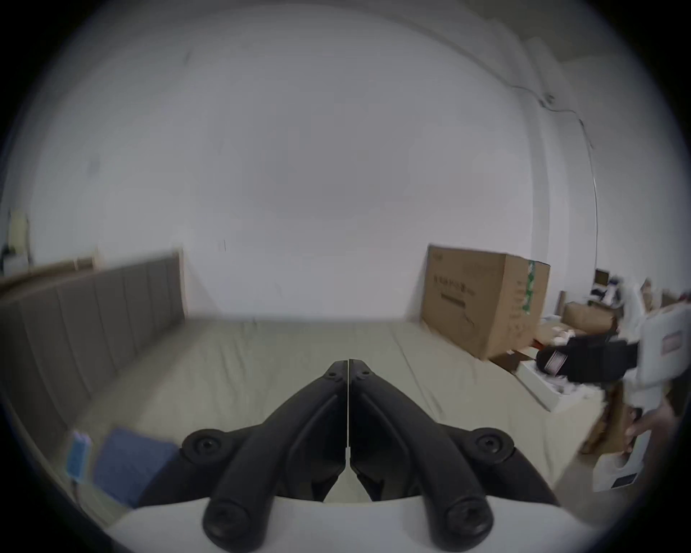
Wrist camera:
Question: Depth to the spot at (301,338), please.
A) 96 cm
B) 21 cm
C) 45 cm
D) 206 cm
Answer: A) 96 cm

Question: How far away does the spot at (422,271) sit from the point where this was shot?
A) 537 cm
B) 1090 cm
C) 130 cm
D) 265 cm
Answer: C) 130 cm

Question: If I drew a straight line from the spot at (426,306) to the spot at (422,271), how long would it be?
A) 24 cm
B) 246 cm
C) 113 cm
D) 51 cm
Answer: A) 24 cm

